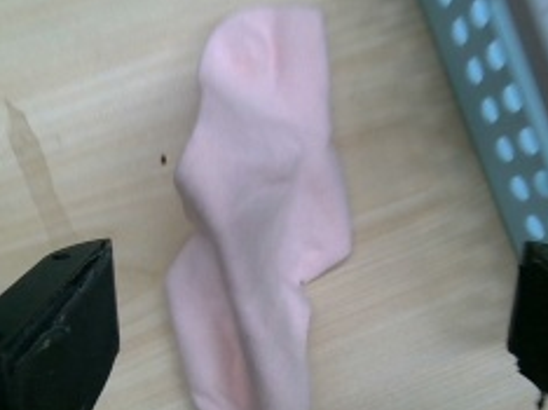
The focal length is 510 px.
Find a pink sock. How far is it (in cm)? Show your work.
Position in the image: (261, 186)
Edge pixels: (197, 228), (349, 241)
Size in pixels = sqrt((349 - 197)^2 + (241 - 228)^2) = 153 px
Real size: about 5.9 cm
Distance from the camera = focal length * real size / size in pixels = 510 * 5.9 / 153 = 19.7 cm
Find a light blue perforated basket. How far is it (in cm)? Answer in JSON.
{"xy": [532, 19], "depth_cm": 12.2}
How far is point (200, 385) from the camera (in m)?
0.196
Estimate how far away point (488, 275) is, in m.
0.205
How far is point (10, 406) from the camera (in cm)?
6.3
